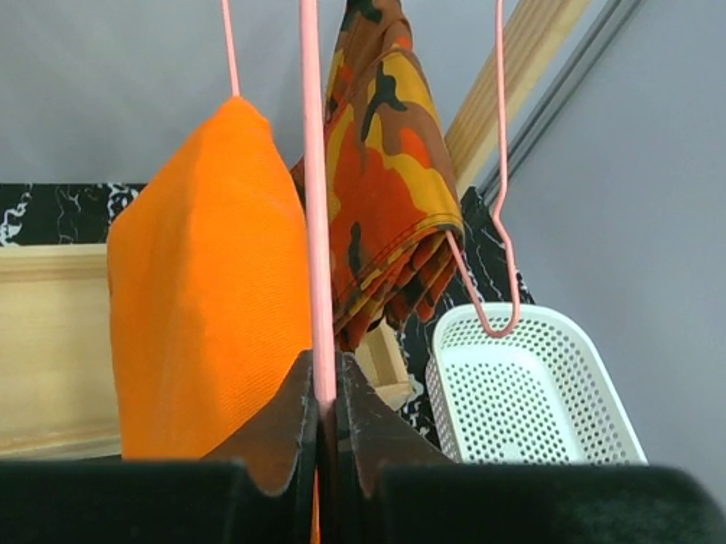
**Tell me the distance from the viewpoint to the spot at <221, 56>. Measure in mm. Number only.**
654

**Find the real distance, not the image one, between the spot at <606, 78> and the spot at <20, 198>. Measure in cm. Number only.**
79.5

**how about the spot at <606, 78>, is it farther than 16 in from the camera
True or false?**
True

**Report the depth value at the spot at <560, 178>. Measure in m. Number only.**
0.870

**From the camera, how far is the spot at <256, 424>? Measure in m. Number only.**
0.091

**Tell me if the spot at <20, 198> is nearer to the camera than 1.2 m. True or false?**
True

